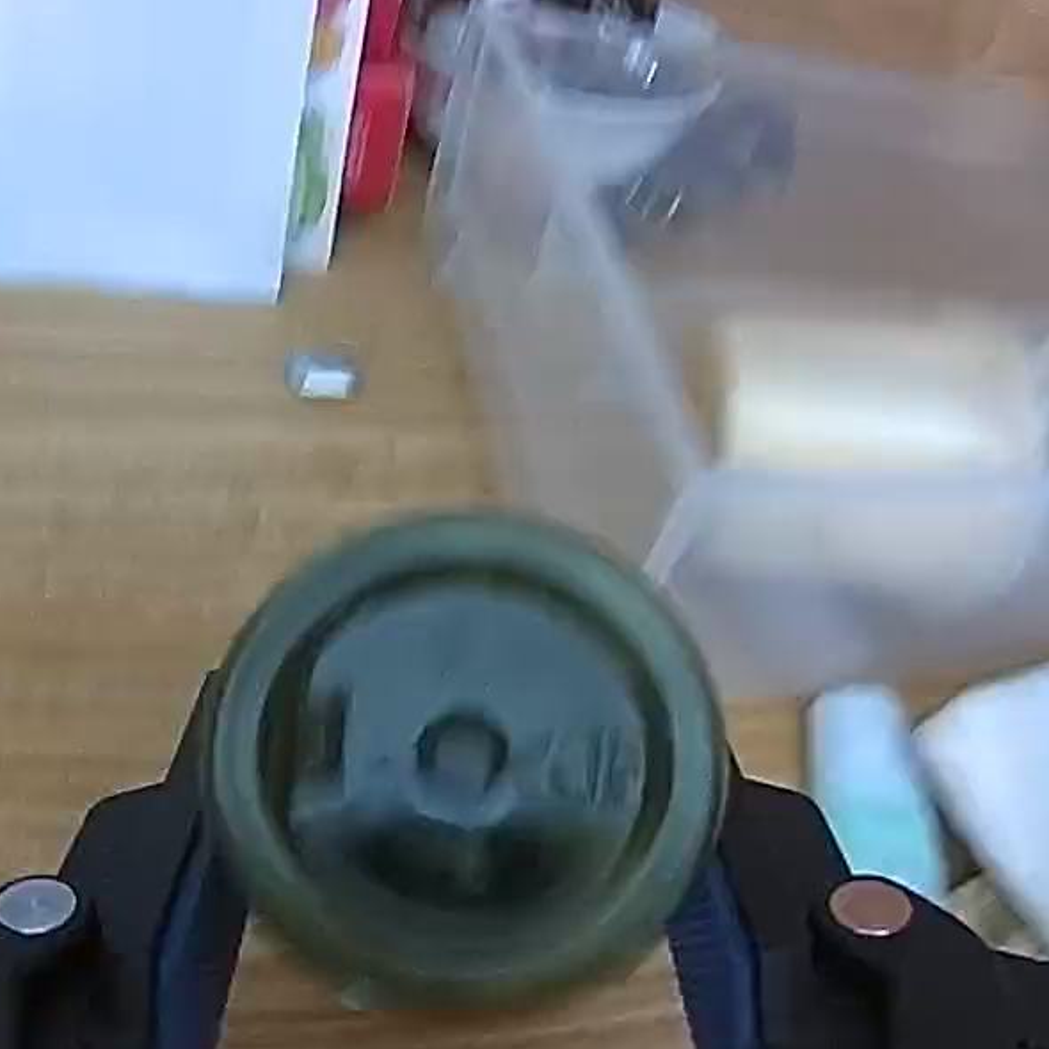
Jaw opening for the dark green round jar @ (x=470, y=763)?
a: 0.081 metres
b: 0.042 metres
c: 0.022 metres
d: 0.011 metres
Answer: b
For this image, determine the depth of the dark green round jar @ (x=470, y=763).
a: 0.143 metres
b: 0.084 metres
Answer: b
